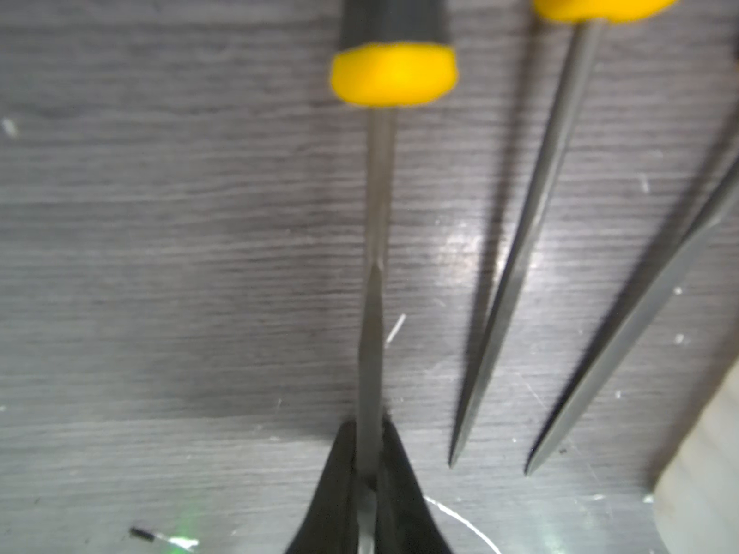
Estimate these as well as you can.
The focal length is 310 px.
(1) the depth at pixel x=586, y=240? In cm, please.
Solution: 6.8
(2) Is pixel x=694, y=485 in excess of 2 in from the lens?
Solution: yes
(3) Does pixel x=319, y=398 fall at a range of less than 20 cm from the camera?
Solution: yes
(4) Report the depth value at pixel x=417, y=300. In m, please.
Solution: 0.073
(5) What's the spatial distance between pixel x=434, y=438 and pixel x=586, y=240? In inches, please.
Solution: 2.7
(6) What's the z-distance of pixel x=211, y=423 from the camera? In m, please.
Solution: 0.089
